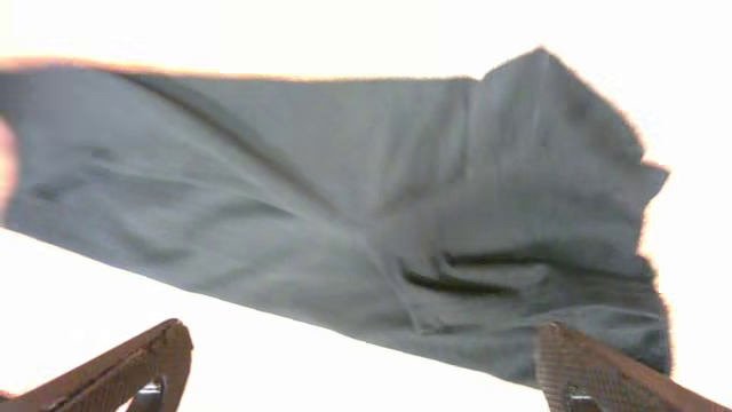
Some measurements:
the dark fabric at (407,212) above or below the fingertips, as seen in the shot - Above.
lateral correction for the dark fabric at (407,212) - Right.
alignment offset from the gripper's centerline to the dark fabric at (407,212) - 3.4 cm right, 5.6 cm down.
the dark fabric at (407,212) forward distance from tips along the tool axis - 19.1 cm.
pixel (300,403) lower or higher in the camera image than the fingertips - Lower.
